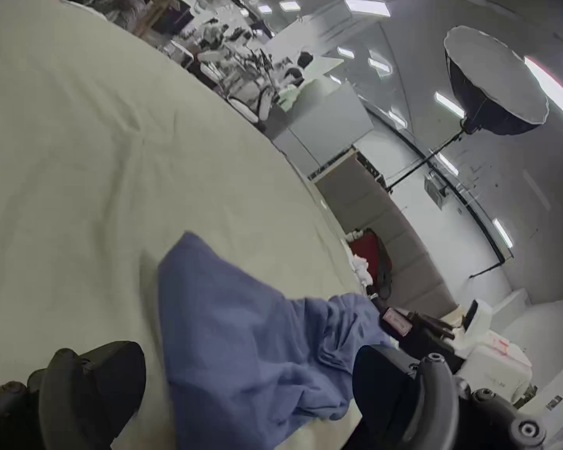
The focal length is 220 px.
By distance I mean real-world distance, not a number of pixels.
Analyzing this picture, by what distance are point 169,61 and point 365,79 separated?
956.2cm

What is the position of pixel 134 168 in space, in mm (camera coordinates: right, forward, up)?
(-136, 173, 57)

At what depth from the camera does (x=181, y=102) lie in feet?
1.327

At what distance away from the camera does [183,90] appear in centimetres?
48.7

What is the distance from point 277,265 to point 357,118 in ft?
12.040

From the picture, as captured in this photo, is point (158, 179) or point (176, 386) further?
point (158, 179)

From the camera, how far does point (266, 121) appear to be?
364.4 centimetres

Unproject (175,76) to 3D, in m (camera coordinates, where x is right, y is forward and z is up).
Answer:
(-0.299, 0.525, 0.463)

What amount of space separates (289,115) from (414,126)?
6.453 m

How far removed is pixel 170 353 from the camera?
4.00 inches

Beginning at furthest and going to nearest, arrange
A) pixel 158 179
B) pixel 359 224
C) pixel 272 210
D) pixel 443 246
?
1. pixel 443 246
2. pixel 359 224
3. pixel 272 210
4. pixel 158 179

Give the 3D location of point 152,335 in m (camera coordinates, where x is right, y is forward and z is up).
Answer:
(-0.074, 0.103, -0.064)

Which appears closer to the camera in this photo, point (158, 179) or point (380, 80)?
point (158, 179)

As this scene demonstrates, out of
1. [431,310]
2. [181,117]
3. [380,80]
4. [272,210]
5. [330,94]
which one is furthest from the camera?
[380,80]

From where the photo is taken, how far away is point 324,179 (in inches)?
58.54

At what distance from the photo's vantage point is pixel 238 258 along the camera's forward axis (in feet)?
0.763

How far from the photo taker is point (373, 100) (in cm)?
812.3

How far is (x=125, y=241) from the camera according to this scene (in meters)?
0.125

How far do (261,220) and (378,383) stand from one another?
0.991 ft

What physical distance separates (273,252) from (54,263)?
0.876 feet

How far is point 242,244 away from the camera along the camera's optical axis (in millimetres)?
257

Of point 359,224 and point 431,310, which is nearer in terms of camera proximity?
point 431,310

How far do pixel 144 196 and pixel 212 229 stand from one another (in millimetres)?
80
